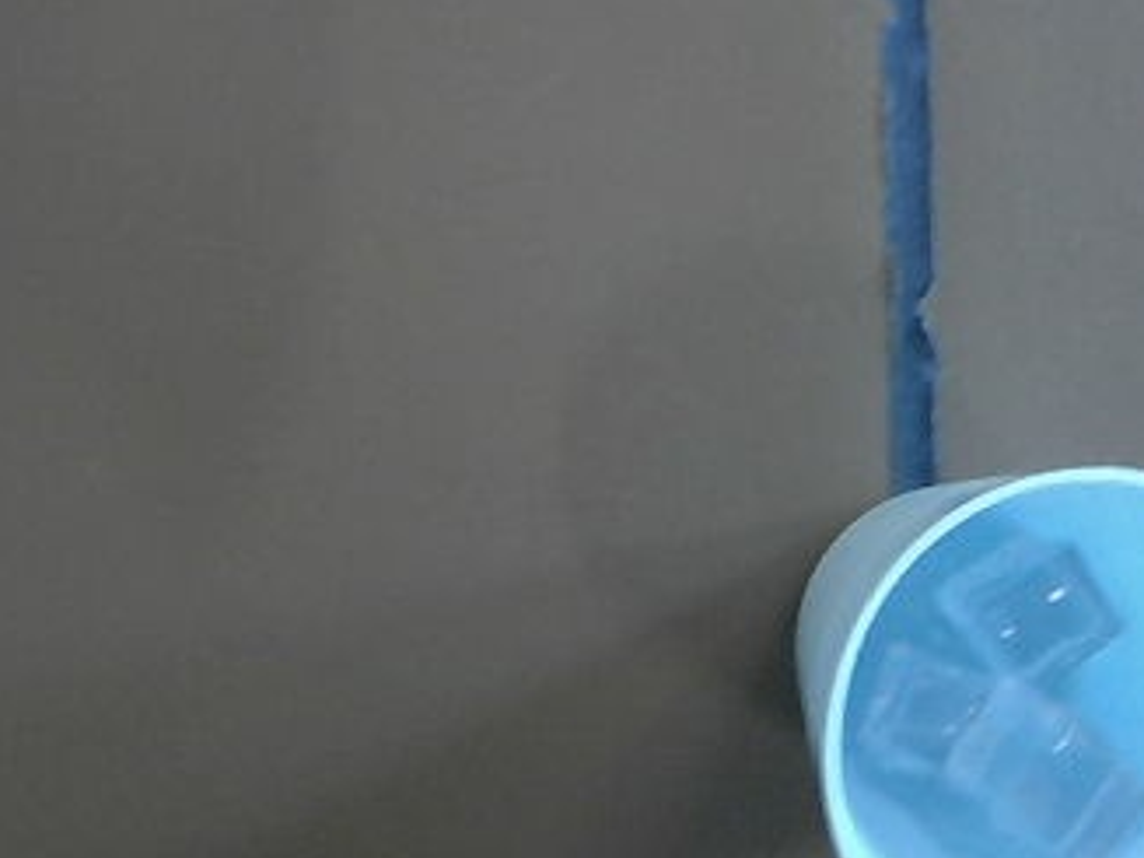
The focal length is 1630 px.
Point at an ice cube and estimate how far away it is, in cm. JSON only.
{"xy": [1030, 607], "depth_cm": 27.3}
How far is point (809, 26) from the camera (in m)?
0.286
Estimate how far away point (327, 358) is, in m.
0.281
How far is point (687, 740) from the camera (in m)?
0.274
